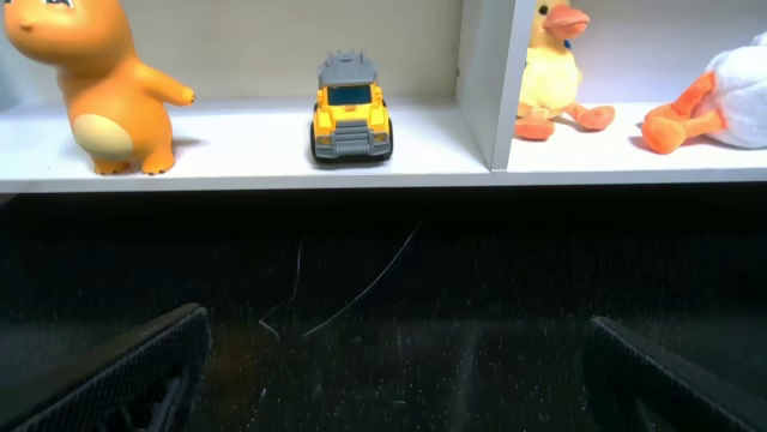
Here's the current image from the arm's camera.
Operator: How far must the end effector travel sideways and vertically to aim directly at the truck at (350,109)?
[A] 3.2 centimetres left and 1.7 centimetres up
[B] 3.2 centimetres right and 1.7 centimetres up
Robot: [A]
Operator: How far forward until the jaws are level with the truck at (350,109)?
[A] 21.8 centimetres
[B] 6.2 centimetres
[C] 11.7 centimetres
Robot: [A]
